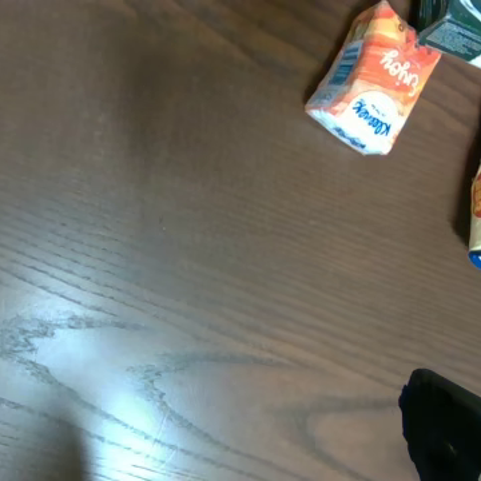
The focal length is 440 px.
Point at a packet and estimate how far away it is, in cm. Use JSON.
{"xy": [364, 99], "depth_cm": 24.4}
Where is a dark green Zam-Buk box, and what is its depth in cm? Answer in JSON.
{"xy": [478, 31], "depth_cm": 23.7}
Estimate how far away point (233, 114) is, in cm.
27.2
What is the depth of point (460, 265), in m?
0.308
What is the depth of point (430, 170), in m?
0.294
